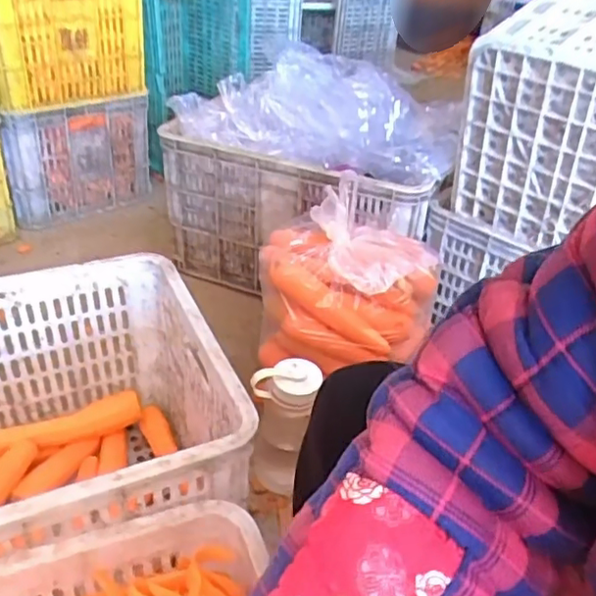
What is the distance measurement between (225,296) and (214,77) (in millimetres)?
774

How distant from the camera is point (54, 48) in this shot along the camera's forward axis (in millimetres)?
1171

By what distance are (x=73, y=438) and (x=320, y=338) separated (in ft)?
1.20

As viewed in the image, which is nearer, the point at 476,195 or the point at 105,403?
the point at 105,403

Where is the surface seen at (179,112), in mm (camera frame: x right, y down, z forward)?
(-221, -347, 1137)

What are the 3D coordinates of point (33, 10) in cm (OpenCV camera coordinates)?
(-48.4, -52.7, 111.5)

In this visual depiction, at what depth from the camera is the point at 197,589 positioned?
0.50m

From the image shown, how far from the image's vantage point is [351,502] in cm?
25.6

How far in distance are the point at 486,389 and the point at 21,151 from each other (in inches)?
49.01

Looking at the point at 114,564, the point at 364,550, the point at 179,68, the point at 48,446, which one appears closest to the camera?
the point at 364,550

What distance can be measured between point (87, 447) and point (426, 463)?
2.297 feet

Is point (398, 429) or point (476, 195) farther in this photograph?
point (476, 195)

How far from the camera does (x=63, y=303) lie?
0.78m

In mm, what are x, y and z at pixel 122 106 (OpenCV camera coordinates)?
(-393, -428, 1360)

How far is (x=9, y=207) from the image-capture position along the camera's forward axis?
128.4 centimetres

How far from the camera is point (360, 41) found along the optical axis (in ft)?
6.37

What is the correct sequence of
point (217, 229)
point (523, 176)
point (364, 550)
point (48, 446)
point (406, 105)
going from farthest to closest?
point (217, 229), point (406, 105), point (523, 176), point (48, 446), point (364, 550)

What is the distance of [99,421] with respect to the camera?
2.771 feet

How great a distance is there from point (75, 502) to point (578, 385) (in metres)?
0.42

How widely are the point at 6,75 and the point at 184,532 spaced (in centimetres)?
99.1

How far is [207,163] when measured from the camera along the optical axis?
1114 mm

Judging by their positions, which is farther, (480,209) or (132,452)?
(480,209)

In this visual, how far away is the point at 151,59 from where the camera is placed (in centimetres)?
144.6
